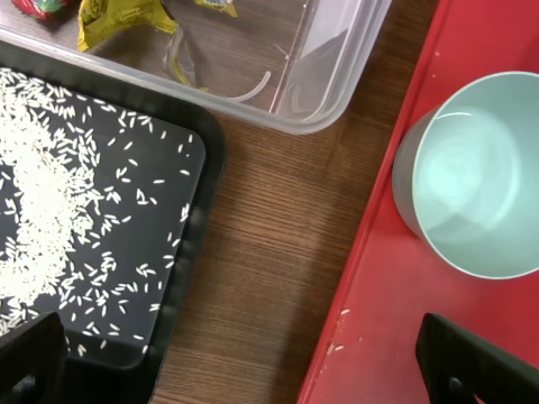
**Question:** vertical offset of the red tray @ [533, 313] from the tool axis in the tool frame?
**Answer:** 12.3 cm down

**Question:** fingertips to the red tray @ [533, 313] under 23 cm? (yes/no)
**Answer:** no

